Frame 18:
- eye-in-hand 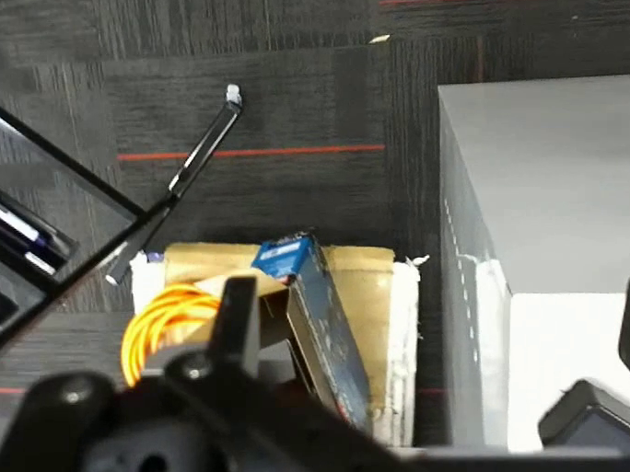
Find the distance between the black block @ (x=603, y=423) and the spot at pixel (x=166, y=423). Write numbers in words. Thirty-seven centimetres.
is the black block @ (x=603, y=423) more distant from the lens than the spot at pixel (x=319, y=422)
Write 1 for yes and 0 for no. 1
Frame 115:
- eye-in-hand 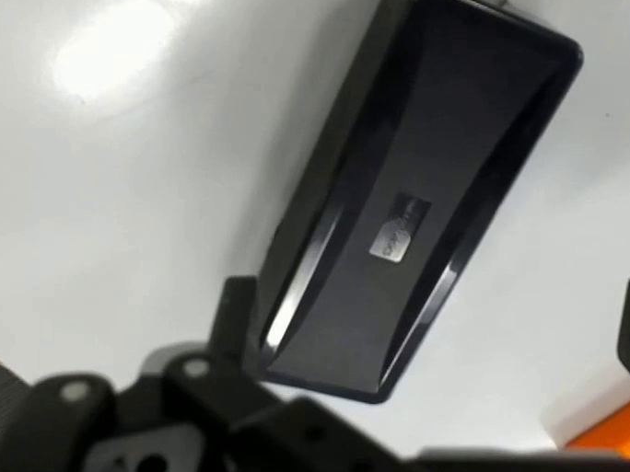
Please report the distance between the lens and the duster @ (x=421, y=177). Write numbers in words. Nineteen centimetres.
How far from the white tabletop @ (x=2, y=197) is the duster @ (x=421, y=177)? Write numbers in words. Twelve centimetres.
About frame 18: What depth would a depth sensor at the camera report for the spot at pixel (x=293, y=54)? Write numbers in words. One hundred twenty-eight centimetres.
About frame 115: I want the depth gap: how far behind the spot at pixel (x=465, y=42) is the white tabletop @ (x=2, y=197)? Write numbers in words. Three centimetres.
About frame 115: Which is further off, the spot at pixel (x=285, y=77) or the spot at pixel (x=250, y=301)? The spot at pixel (x=285, y=77).
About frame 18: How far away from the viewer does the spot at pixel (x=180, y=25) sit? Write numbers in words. One hundred twenty-nine centimetres.
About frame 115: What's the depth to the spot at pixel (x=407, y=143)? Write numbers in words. Eighteen centimetres.
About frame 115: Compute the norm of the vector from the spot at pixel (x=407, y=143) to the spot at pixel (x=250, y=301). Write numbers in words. Seven centimetres.
